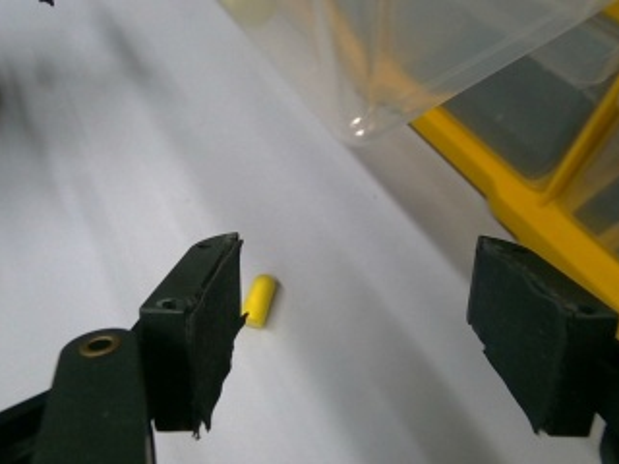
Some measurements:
(1) the depth at pixel (x=440, y=242) (centimetres)?
Solution: 20.8 cm
(2) Need the closer of pixel (x=500, y=128) and pixel (x=2, y=229) to the camera.
Solution: Pixel (x=500, y=128)
(3) which one closer to camera, pixel (x=130, y=68) or pixel (x=349, y=151)?
Solution: Pixel (x=349, y=151)
(4) distance camera pixel (x=453, y=312)
Report lengths in centimetres.
Solution: 19.0 cm
(5) Pixel (x=453, y=312) and pixel (x=2, y=229): distance (centimetres)?
Solution: 25.5 cm
